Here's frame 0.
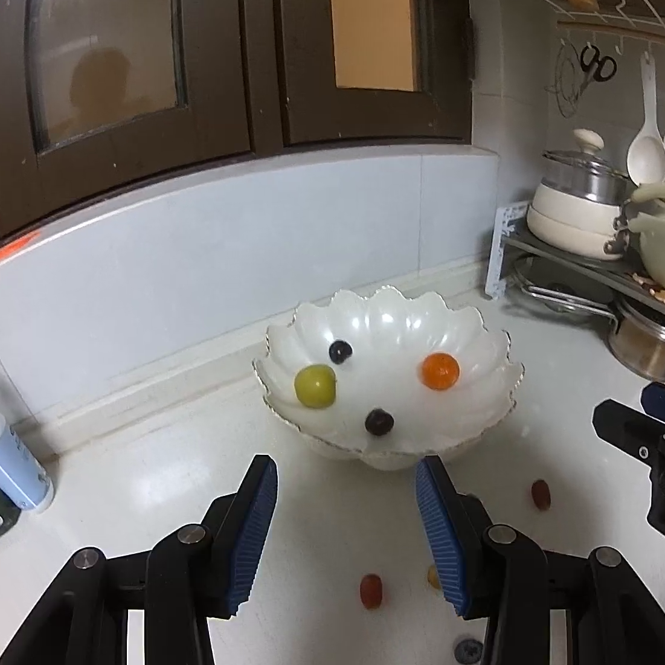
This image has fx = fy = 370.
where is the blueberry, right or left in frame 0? right
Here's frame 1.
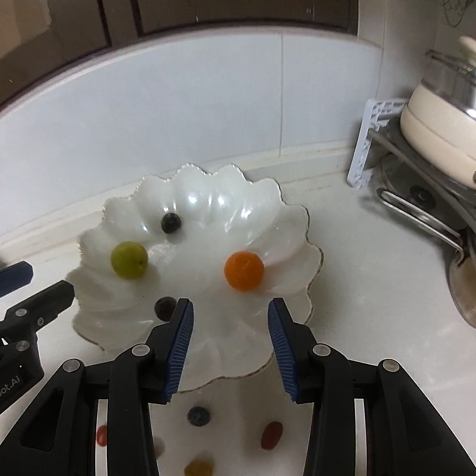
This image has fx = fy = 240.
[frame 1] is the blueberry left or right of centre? left
